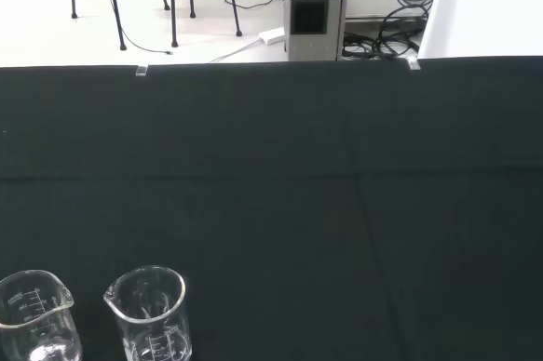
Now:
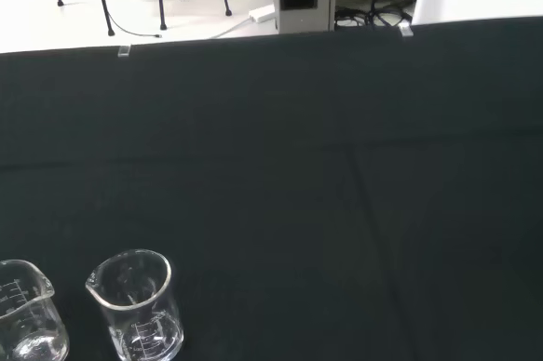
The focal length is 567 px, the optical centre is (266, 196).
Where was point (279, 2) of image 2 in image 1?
[290, 26]
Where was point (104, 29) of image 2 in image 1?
[116, 43]
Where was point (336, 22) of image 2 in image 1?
[344, 48]
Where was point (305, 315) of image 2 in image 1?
[309, 336]
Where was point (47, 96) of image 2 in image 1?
[66, 111]
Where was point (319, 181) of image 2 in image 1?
[325, 207]
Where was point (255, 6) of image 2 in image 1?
[265, 29]
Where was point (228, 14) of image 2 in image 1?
[239, 35]
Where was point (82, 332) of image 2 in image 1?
[94, 342]
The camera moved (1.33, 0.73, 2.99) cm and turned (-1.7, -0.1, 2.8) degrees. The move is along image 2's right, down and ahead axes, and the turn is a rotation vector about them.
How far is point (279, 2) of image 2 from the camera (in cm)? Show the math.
Same point in image 1: (290, 26)
Lens distortion: small
Corrected for the turn = (290, 26) rotated by (1.7, 0.1, -2.8) degrees = (282, 6)
Shift in y = 6 − 2 = 4 px, too small to triangulate
Estimated depth ≈ 226.4 cm
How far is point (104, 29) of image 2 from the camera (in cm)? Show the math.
Same point in image 1: (116, 43)
Lens distortion: small
Corrected for the turn = (116, 43) rotated by (1.7, 0.1, -2.8) degrees = (108, 32)
Shift in x = 108 − 104 = 4 px, too small to triangulate
Estimated depth ≈ 256.6 cm
